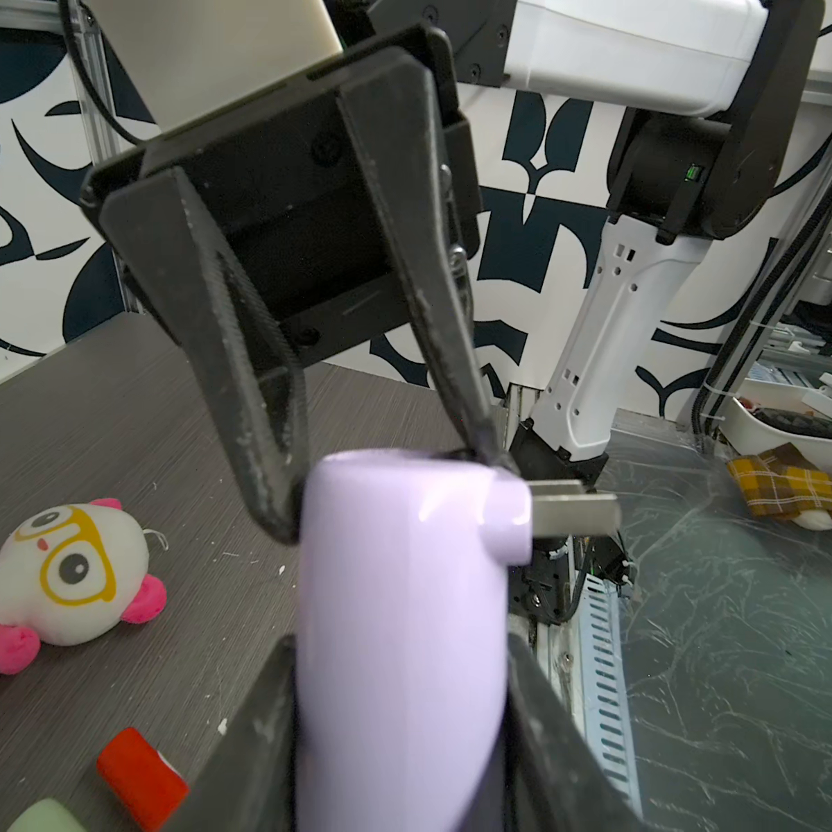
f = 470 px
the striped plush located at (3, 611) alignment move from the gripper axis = left by 292 mm / down by 202 mm
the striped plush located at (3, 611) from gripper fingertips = 398 mm
